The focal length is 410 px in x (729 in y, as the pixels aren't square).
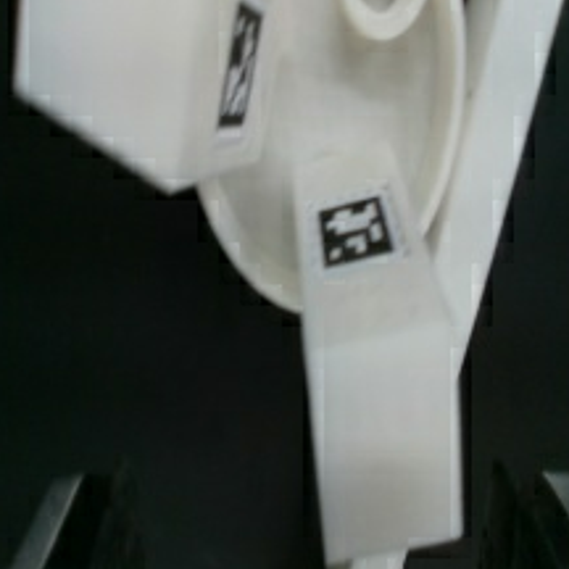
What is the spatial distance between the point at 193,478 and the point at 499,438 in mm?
151

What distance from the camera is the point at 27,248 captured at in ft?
0.620

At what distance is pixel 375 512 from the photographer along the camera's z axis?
106 millimetres

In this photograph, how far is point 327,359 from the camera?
99mm

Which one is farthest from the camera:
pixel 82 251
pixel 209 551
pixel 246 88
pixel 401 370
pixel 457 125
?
pixel 209 551

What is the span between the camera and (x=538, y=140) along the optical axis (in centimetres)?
17.9

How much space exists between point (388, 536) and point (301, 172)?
0.075 m

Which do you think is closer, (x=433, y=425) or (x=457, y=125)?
(x=433, y=425)

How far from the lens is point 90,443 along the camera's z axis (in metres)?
0.207

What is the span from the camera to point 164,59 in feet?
0.289

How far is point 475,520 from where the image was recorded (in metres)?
0.213

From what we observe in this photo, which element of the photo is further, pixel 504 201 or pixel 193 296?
pixel 193 296

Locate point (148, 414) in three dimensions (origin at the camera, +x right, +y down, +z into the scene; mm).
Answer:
(-66, 36, 204)

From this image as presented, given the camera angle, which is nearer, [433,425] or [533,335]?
[433,425]

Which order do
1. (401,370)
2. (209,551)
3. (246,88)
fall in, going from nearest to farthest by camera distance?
1. (401,370)
2. (246,88)
3. (209,551)

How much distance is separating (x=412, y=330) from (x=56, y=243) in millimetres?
161

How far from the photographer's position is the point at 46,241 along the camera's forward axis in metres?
0.188

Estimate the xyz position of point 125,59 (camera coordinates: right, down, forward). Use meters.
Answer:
(-0.033, -0.027, 0.088)

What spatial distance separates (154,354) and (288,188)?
80 mm

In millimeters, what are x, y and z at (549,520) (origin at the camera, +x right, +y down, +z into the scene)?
(43, 22, 68)

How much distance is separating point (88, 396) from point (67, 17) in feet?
0.460

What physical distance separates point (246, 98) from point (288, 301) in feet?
0.166

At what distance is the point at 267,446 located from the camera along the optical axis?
0.678 feet
